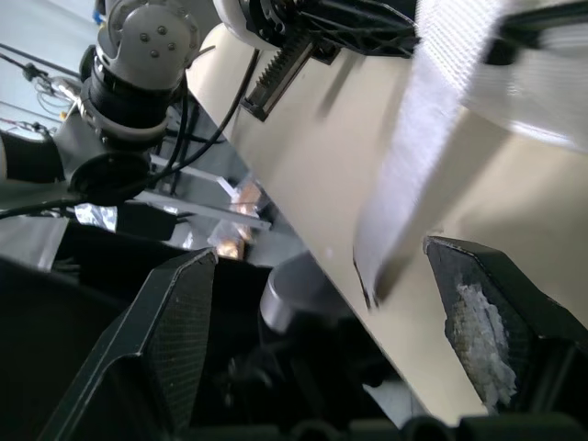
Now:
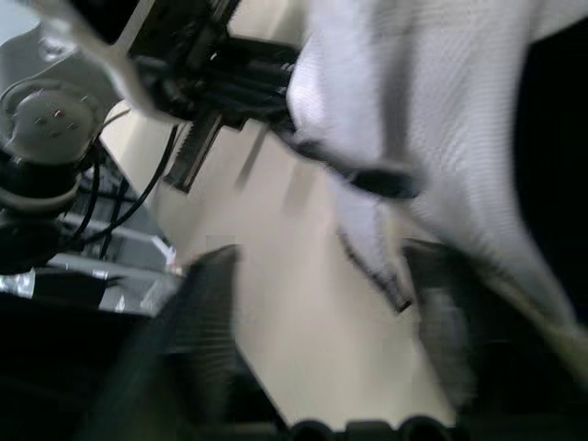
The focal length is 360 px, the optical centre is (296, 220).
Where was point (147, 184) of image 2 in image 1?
[223, 118]
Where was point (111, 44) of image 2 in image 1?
out of view
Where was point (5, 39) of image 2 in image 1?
out of view
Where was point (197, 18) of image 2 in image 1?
out of view
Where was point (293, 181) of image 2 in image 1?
[381, 109]
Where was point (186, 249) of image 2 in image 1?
[263, 180]
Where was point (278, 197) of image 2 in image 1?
[364, 127]
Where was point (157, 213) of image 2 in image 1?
[234, 146]
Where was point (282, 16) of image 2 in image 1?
out of view
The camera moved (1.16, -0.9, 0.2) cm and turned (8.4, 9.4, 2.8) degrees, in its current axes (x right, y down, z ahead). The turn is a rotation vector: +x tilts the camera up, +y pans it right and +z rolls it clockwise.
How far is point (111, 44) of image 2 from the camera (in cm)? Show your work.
Match in image 1: out of view, so can't triangulate
Estimated depth: about 14.4 cm
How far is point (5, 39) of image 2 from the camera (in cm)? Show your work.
Match in image 1: out of view, so can't triangulate
Estimated depth: about 19.5 cm
